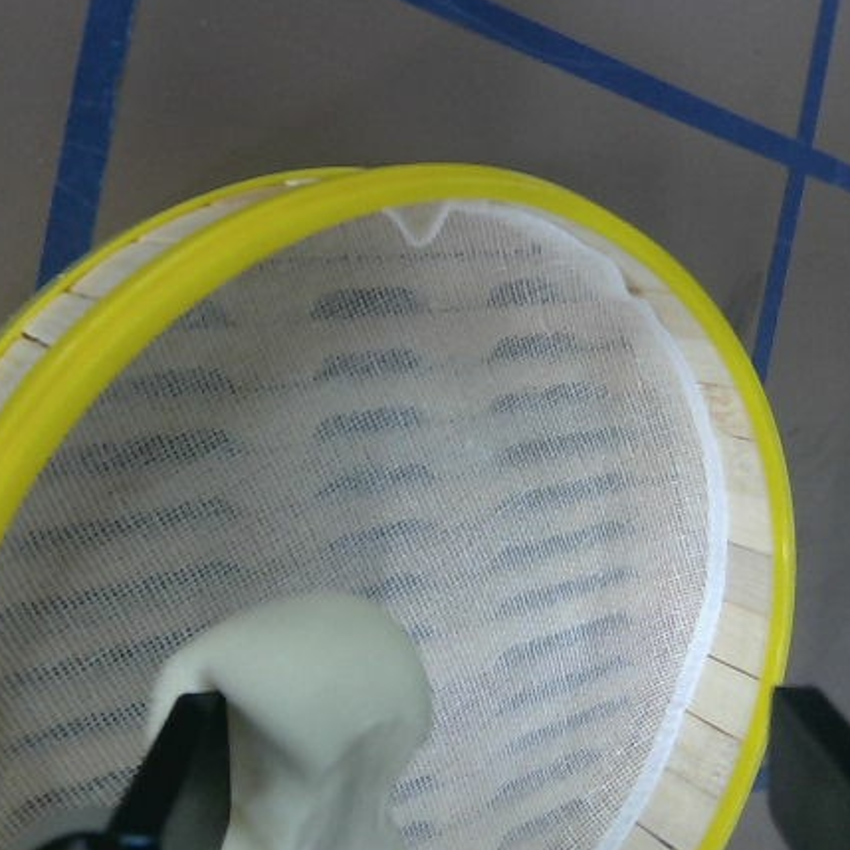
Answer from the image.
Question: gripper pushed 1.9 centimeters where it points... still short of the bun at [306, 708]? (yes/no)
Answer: no

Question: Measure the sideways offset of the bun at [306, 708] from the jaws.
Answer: Estimate: 3.4 centimeters left.

